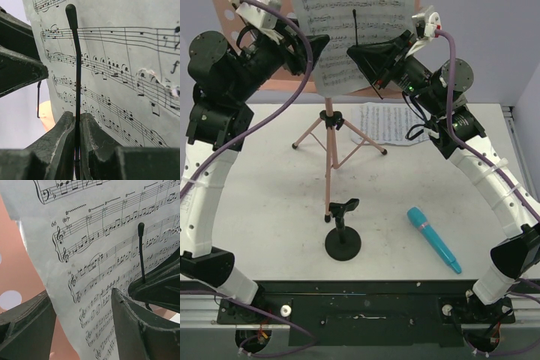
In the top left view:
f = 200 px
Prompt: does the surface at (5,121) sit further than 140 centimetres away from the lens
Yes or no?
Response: no

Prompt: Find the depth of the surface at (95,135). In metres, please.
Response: 0.096 metres or so.

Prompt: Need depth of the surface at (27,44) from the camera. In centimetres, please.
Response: It's about 20.6 centimetres away.

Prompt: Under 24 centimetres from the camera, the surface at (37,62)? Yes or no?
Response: yes

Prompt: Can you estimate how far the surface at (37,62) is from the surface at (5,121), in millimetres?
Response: I'd say 608 millimetres.

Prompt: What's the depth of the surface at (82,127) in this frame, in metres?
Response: Roughly 0.113 metres from the viewpoint.

